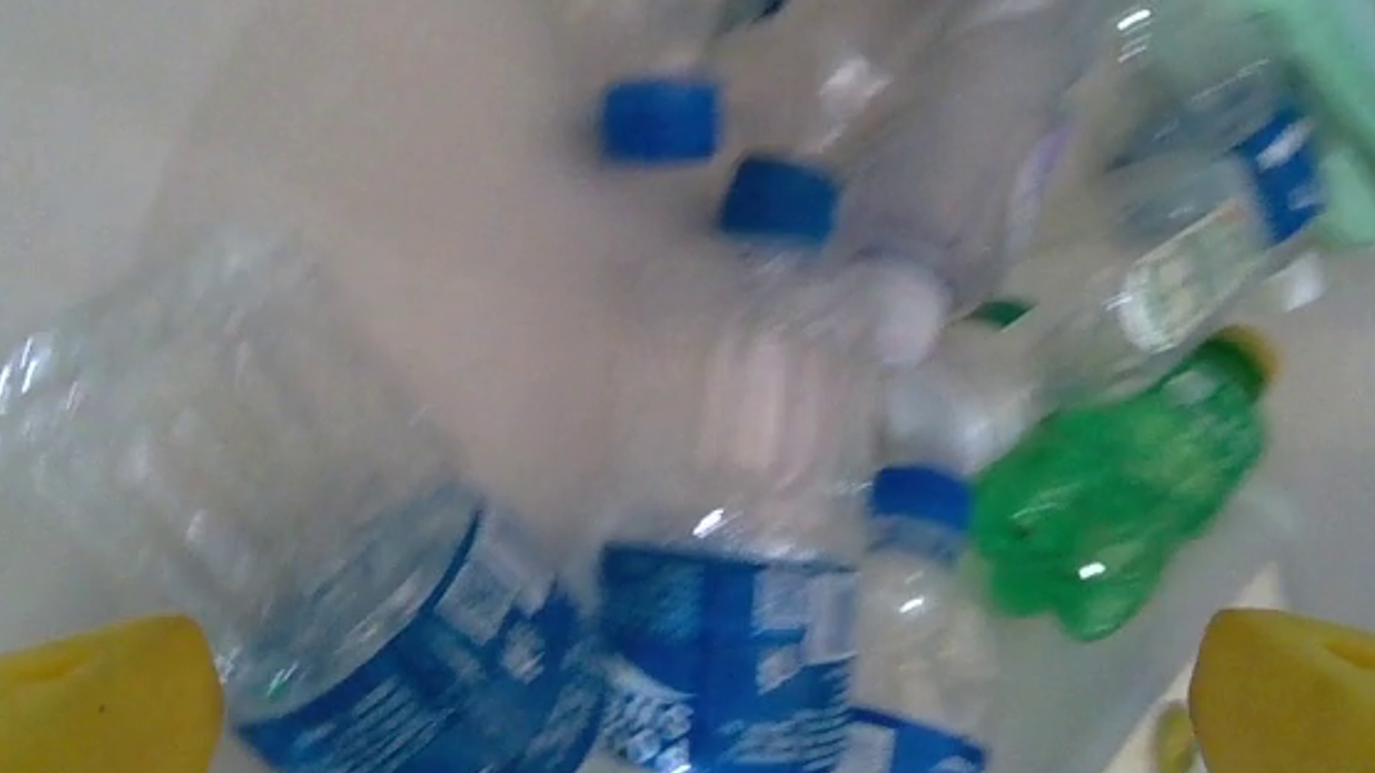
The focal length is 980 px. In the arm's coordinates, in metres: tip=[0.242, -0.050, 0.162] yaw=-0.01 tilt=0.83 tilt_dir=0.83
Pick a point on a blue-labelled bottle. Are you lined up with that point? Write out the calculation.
Blue-labelled bottle: at (390, 637)
Going straight down, the gripper lands at: (381, 564)
Offset right in the picture ≈ -0.001 m
Offset up in the picture ≈ -0.011 m
Picture right, in the arm's axes = (cos(yaw), sin(yaw)) = (cos(-0.01), sin(-0.01)) = (1.000, -0.010)
Picture up, in the arm's axes = (-sin(yaw), cos(yaw)) = (0.010, 1.000)
Move = offset right · picture right + offset up · picture up = -0.001 · (1.000, -0.010) + (-0.011) · (0.010, 1.000) = (-0.001, -0.011) m
New position = tip + move = (0.242, -0.050) + (-0.001, -0.011) = (0.241, -0.061) m
Distance to move = √((-0.001)² + (-0.011)²) = 0.011 m
Lined up (within 0.02 m)? 0.011 < 0.02, so yes
